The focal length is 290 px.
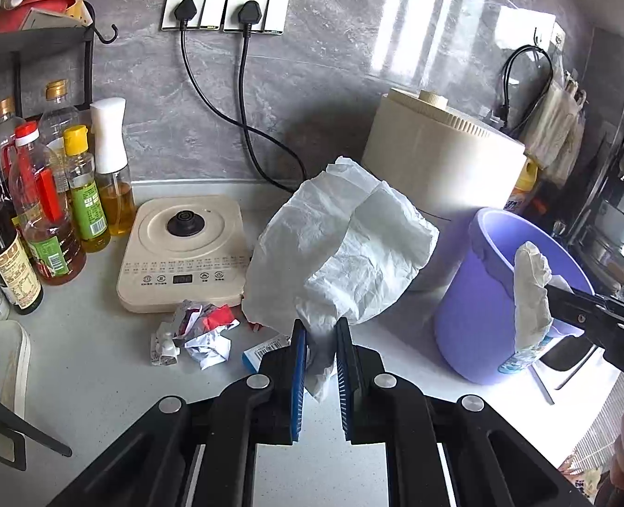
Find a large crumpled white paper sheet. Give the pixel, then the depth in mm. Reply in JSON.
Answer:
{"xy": [342, 251], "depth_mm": 121}

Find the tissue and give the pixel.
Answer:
(529,293)

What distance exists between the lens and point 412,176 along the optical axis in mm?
316

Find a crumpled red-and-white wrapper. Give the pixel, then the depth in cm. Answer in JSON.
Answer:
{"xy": [208, 329], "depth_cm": 23.7}

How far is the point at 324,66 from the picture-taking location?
378mm

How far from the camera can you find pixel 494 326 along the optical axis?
243 millimetres

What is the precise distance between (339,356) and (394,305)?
0.307 metres

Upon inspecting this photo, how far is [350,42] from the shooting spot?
0.358 m

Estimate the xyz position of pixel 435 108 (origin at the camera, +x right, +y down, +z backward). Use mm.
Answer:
(137, -163, -269)

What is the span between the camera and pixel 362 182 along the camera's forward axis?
0.424 ft

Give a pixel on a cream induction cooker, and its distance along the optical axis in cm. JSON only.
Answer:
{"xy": [183, 251], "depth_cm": 34.8}

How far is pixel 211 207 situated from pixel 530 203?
83.3 cm

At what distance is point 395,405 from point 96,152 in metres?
0.435

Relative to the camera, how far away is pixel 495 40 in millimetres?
370

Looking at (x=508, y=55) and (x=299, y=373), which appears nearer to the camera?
(x=299, y=373)

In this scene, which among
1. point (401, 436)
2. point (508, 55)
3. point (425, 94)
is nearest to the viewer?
point (401, 436)

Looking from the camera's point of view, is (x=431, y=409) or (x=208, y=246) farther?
(x=208, y=246)

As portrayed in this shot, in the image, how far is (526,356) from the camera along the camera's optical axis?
230 mm

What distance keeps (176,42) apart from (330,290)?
0.413 meters

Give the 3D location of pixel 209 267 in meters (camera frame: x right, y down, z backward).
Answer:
(-0.125, 0.017, -0.335)

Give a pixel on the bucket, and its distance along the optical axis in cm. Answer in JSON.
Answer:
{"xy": [480, 310], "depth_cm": 25.8}

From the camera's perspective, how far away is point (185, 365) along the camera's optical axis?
0.853 feet
